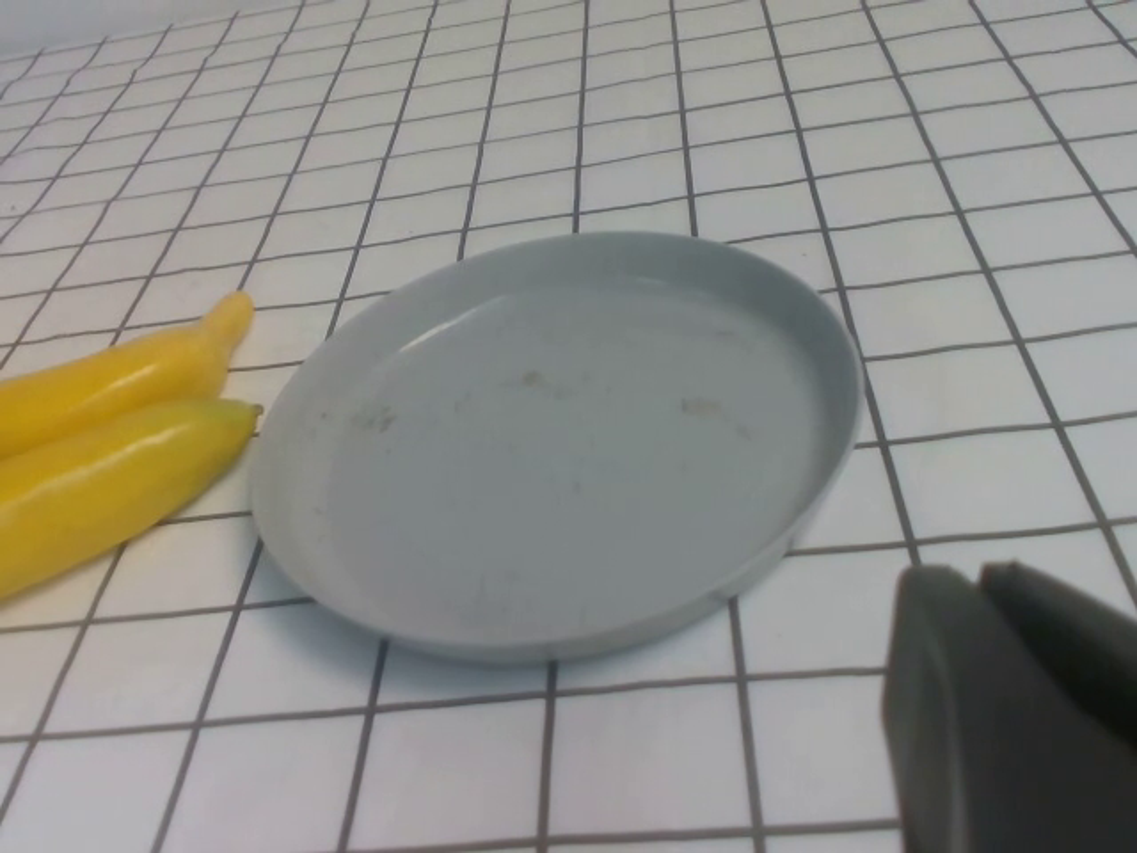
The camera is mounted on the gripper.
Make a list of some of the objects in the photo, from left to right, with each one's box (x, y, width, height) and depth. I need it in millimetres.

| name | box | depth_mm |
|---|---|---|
| yellow banana | [0, 400, 261, 199] | 337 |
| yellow banana | [0, 291, 254, 167] | 396 |
| gray plate | [252, 233, 610, 430] | 354 |

